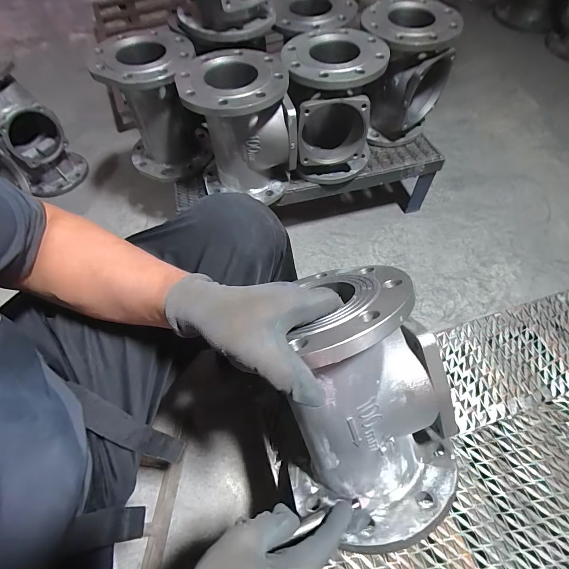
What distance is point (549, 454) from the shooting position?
19.92 inches

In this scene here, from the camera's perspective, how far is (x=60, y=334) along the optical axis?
376mm

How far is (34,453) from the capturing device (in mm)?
265

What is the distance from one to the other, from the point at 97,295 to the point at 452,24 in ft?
2.791

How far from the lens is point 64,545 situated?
0.296m

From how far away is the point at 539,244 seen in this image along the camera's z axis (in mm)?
936

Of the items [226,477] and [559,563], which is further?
[226,477]

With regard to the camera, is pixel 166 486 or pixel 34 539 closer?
pixel 34 539

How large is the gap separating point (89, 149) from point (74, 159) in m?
0.148

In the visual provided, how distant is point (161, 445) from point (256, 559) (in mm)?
214

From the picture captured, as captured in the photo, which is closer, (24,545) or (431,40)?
(24,545)

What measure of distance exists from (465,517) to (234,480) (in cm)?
42.4

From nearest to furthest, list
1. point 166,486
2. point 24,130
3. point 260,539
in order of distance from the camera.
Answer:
1. point 260,539
2. point 166,486
3. point 24,130

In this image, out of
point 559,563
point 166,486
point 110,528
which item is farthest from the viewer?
point 166,486

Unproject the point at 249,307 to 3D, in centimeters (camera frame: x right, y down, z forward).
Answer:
(-3.0, 2.0, 27.7)

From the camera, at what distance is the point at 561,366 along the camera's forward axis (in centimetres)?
56.9

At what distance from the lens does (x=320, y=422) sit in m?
0.346

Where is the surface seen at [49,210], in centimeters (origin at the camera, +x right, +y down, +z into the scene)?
(-24.0, -7.6, 33.1)

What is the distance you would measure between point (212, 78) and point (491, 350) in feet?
2.309

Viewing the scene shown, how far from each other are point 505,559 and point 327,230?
2.593 ft

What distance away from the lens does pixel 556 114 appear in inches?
47.93

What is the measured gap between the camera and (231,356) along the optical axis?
26.7 centimetres

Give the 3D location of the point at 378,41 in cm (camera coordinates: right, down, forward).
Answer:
(18.7, -48.6, 64.7)
